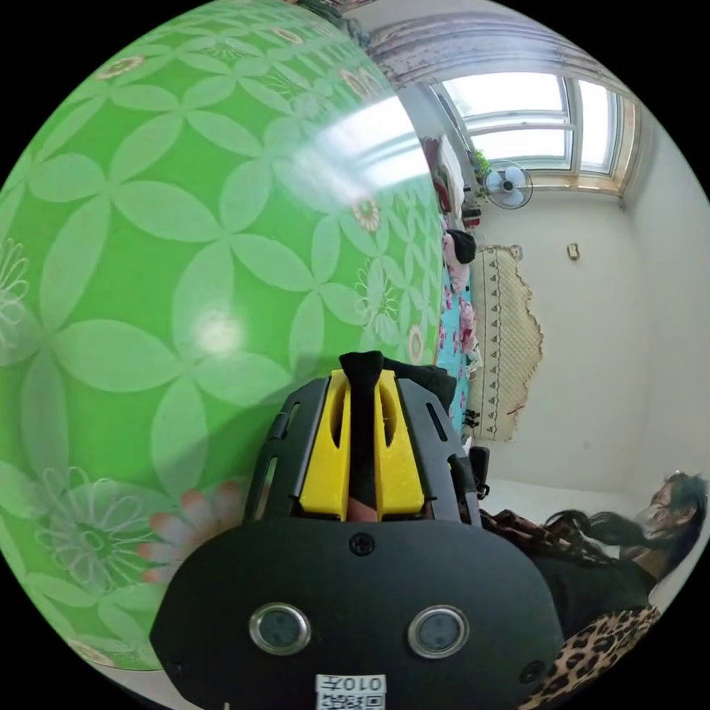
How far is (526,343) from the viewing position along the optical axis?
236.1 cm

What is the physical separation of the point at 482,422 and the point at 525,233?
265.4 cm

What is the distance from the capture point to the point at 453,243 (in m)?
1.895

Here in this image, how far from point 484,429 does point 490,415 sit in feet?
0.691

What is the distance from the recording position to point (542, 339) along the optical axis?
2245 millimetres

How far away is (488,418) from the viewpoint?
2.611 metres

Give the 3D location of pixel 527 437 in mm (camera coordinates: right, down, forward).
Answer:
(2289, 1036, 2297)

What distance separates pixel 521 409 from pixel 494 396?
1.348 feet

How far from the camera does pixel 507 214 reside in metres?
2.352

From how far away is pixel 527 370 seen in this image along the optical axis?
234.3cm

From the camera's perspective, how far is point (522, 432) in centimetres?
234.8

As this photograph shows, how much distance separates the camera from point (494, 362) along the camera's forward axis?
8.458ft

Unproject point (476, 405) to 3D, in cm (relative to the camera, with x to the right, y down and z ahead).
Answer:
(162.5, 64.5, 269.6)

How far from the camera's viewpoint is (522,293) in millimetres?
2374

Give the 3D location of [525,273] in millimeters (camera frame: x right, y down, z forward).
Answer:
(2219, -1103, 2341)

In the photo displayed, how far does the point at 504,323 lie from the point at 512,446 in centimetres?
163.9

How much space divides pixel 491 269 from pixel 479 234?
0.559 meters
